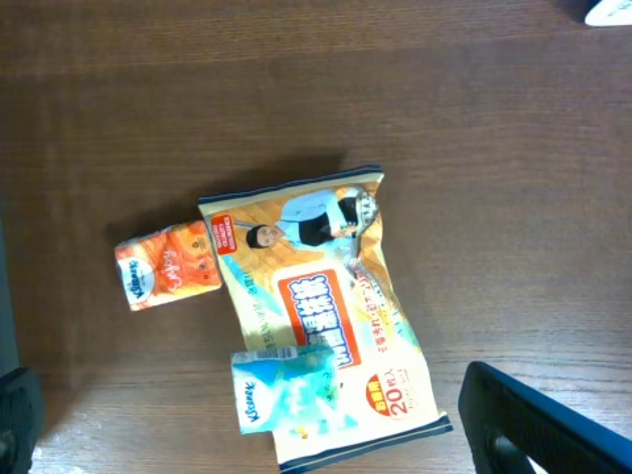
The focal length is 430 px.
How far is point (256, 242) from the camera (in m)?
0.310
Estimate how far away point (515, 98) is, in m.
0.318
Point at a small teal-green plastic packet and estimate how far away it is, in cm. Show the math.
Pixel: (283, 377)
Endpoints: (235, 394), (336, 385)
Span in pixels = √((336 - 235)² + (394 - 385)²) = 101 px
Physical span ≈ 7.1 cm
Distance = focal length · physical span / span in pixels = 430 · 7.1 / 101 = 30.2 cm
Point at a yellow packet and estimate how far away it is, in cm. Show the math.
Pixel: (295, 231)
Endpoints: (245, 337), (395, 296)
Span in pixels = √((395 - 245)² + (337 - 296)²) = 156 px
Physical span ≈ 11.6 cm
Distance = focal length · physical span / span in pixels = 430 · 11.6 / 156 = 32.0 cm
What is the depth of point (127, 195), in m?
0.351
